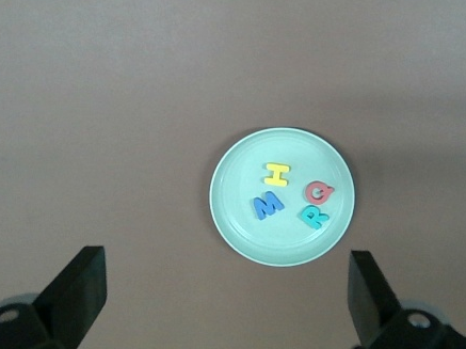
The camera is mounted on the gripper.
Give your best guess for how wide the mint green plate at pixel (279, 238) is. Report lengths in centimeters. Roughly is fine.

That'd be about 20 cm.

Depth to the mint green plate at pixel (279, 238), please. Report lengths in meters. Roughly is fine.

About 0.60 m from the camera.

